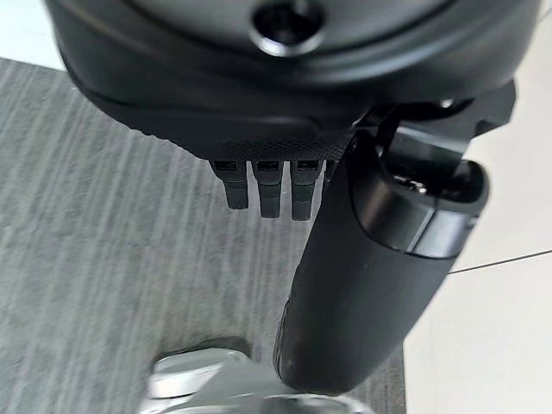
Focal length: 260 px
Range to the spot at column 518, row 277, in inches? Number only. 16.8
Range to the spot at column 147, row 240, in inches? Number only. 22.2
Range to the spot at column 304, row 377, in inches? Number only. 3.5
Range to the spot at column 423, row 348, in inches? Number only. 22.9
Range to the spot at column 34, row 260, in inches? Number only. 19.7
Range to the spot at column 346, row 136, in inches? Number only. 2.5
